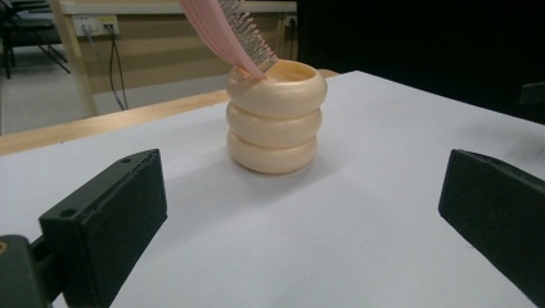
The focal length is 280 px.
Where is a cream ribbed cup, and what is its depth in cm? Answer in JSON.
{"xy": [273, 107], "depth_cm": 25.1}
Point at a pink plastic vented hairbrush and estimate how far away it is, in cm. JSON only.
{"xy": [220, 19], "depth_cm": 19.6}
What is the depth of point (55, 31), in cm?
266.5
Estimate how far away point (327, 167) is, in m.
0.32
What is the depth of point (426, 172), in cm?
32.1
